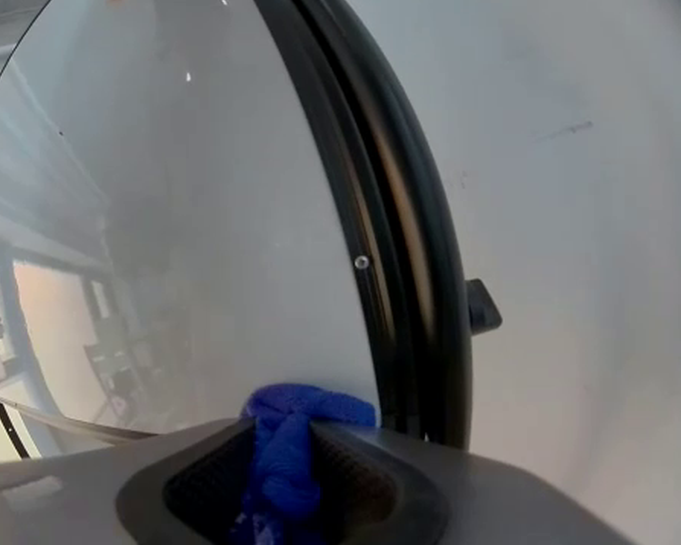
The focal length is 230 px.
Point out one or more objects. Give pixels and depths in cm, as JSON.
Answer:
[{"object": "cloth", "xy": [287, 433], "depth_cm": 8.4}]

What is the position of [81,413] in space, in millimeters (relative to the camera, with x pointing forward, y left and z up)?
(116, 265, -145)

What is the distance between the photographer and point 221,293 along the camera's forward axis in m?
0.108

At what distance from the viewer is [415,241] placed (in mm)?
91

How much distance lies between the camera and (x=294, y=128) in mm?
103

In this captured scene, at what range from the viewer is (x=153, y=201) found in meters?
0.105

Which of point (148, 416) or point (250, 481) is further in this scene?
point (148, 416)

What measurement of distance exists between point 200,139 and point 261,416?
0.484 ft

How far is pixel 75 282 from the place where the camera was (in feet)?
0.356

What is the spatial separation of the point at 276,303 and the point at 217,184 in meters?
0.069

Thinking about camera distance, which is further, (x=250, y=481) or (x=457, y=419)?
(x=457, y=419)

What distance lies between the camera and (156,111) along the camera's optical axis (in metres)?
0.101

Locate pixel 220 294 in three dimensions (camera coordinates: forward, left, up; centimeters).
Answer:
(10.8, 6.2, -1.1)

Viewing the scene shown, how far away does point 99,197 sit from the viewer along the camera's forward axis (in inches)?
4.10

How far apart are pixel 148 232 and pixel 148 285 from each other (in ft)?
0.109

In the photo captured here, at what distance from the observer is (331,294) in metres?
0.108

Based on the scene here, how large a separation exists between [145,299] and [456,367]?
0.171 metres

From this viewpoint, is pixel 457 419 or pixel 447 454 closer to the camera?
pixel 447 454
